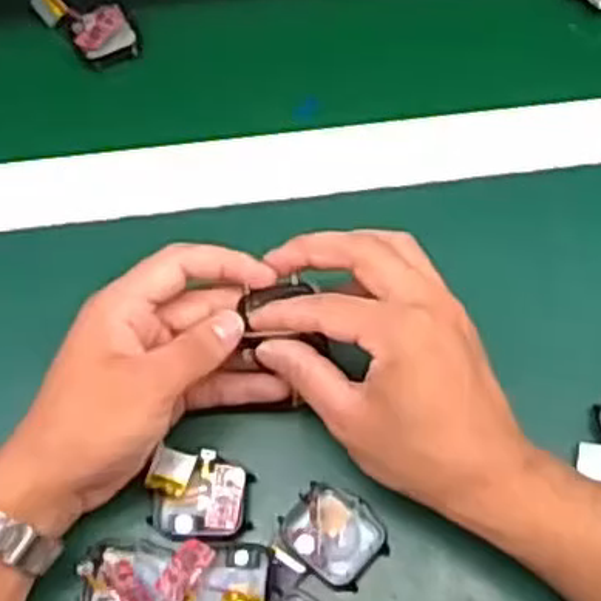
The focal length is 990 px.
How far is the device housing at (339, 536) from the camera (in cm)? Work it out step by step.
Edges: (299, 495), (376, 559)
Actual size ≈ 4.7 cm
Size in the image = sqrt((376 - 299)^2 + (559 - 495)^2) = 100 px
Distance from the camera = focal length * actual size / size in the image = 990 * 4.7 / 100 = 46.5 cm
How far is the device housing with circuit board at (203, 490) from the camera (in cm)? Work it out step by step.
Edges: (144, 482), (250, 482)
Actual size ≈ 5.0 cm
Size in the image = 250 - 144 = 106 px
Distance from the camera = focal length * actual size / size in the image = 990 * 5.0 / 106 = 46.7 cm
